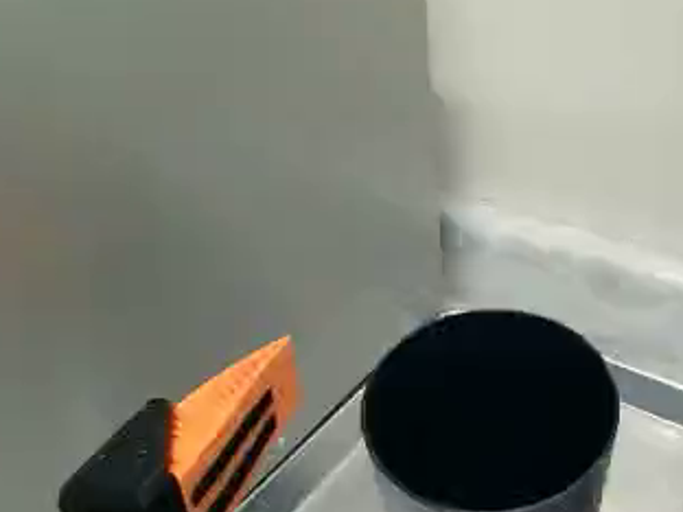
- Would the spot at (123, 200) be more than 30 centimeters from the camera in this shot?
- no
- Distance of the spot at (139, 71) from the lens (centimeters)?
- around 21.6 centimeters
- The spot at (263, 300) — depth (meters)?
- around 0.293 meters
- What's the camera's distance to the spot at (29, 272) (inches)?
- around 8.5 inches
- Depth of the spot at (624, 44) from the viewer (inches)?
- around 11.6 inches
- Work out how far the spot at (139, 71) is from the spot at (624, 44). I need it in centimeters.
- around 26.7 centimeters
